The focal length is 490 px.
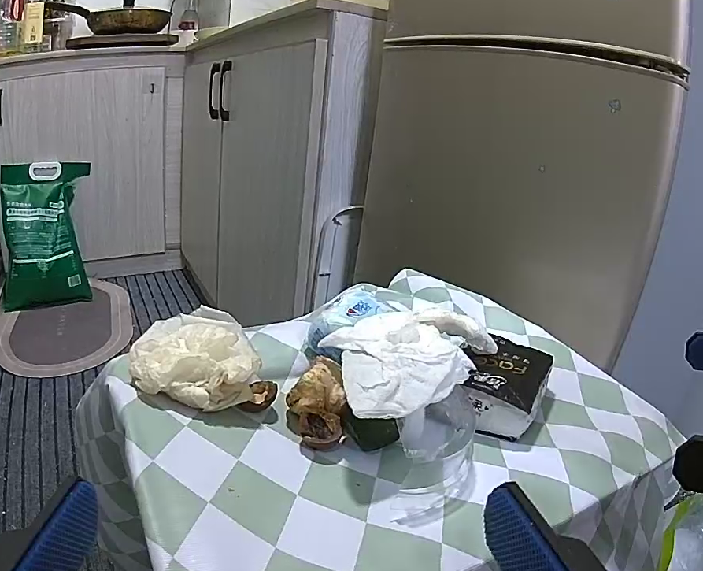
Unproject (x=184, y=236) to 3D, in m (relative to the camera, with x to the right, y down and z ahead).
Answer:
(-0.521, -0.162, 1.459)

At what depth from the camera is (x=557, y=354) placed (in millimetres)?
304

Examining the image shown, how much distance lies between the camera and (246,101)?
34.09 inches

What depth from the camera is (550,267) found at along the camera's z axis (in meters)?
0.424

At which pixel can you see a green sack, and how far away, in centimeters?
(45, 235), 115.4 centimeters

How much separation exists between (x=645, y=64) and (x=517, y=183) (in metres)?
0.178

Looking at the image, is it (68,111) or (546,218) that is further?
(68,111)

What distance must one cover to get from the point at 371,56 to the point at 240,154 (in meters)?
0.379

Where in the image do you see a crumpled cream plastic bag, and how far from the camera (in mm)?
[194, 361], 220 mm

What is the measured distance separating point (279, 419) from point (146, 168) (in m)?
1.344

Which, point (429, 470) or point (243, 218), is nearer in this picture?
point (429, 470)

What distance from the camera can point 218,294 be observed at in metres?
1.158

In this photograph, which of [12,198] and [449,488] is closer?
[449,488]

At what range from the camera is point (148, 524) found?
0.141 m

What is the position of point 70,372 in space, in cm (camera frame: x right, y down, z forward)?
(-62.2, 18.1, 93.1)

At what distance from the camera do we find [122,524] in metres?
0.267

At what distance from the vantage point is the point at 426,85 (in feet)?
1.746

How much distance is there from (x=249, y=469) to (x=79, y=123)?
1.369 meters

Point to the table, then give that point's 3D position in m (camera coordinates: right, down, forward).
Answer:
[340, 534], at (-0.002, 0.089, 0.157)

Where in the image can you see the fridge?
(521, 85)

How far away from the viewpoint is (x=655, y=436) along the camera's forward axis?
23.0cm
